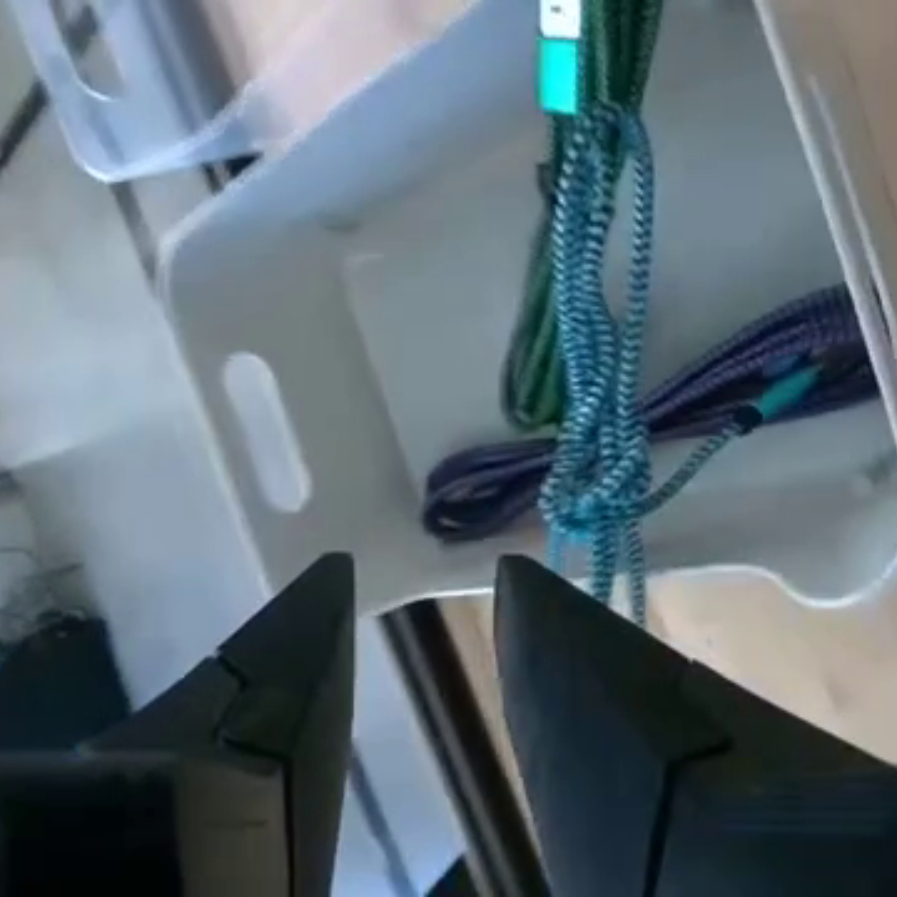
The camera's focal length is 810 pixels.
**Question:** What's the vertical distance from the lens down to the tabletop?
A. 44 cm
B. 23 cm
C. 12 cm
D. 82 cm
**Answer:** B

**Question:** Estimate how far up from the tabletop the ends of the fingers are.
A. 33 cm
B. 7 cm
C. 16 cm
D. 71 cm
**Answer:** C

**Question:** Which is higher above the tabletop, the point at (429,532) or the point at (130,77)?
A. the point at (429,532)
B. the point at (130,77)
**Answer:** B

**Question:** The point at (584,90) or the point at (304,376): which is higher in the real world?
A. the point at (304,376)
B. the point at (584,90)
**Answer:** B

